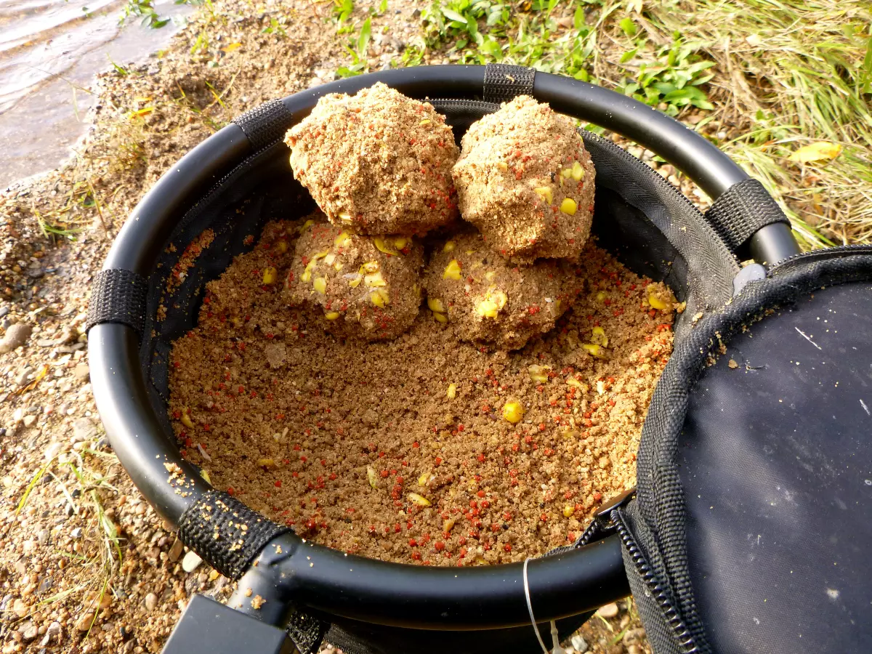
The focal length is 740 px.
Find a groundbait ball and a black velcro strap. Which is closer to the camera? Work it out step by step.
Groundbait ball: at (378, 161), depth ≈ 35.6 cm
Black velcro strap: at (226, 532), depth ≈ 25.7 cm
Depths: 25.7 < 35.6
Answer: black velcro strap
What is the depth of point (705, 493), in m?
0.253
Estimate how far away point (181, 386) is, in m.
0.358
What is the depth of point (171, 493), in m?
0.267
